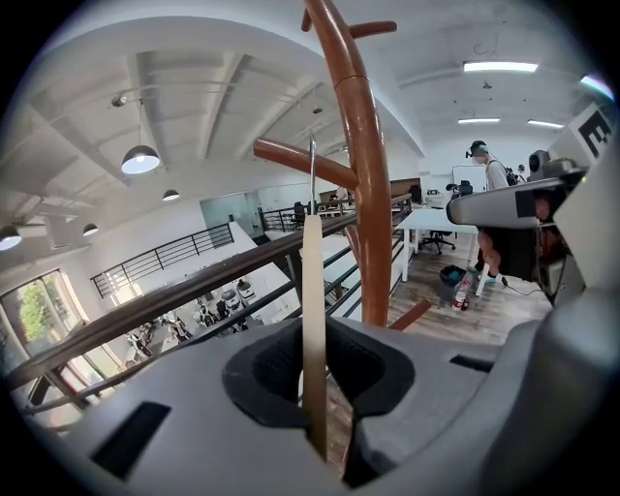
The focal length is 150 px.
- Compute the norm of the vector from the spot at pixel (273, 178) to the spot at pixel (201, 140). Use metres. Number only.
= 3.36
- How far away from the viewer does the spot at pixel (421, 181) sit? Use metres. Number only.
= 4.10
- Depth of the spot at pixel (198, 223) from the viewer? Use metres. Number only.
= 4.44
- What is the depth value of the spot at pixel (191, 199)? Use metres. Number only.
= 4.13
